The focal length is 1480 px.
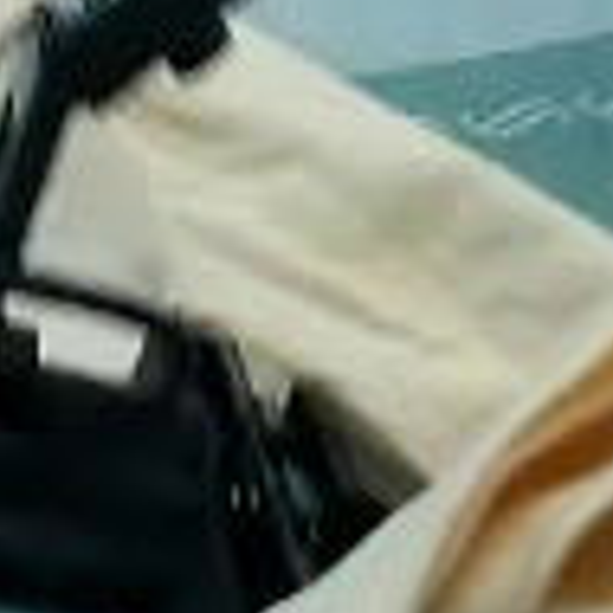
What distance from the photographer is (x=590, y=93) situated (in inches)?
15.66

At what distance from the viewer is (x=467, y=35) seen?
41.5 centimetres

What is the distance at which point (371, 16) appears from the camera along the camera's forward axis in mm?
429

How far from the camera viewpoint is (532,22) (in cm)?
40.6

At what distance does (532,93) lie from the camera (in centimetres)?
40.6

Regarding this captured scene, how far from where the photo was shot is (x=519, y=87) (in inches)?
16.06

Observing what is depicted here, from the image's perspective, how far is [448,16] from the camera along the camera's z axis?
41.8 cm

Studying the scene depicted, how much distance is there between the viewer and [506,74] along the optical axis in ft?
1.344
